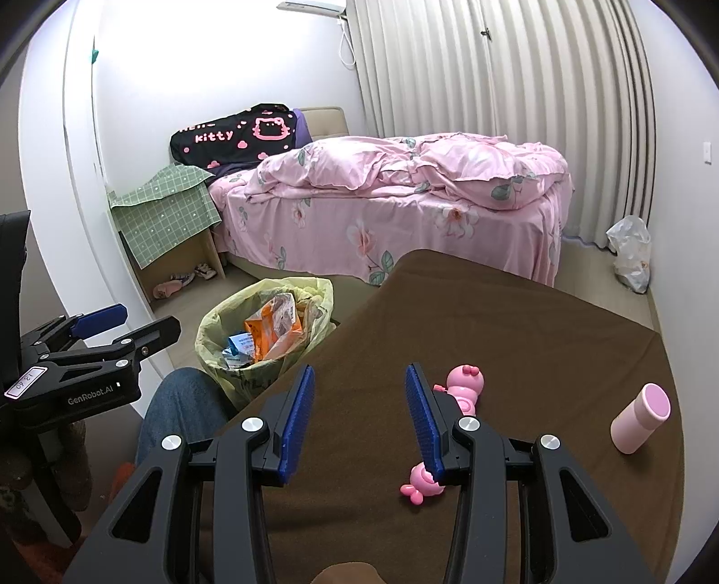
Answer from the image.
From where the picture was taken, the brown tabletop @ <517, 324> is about 34.7 cm away.
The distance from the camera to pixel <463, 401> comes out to 23.0 cm.
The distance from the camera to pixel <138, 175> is 133.7 cm.
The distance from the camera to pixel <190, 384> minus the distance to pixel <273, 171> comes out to -61.9 cm.
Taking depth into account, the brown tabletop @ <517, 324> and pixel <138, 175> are 216.6 cm apart.
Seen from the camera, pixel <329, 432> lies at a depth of 23.6 cm.
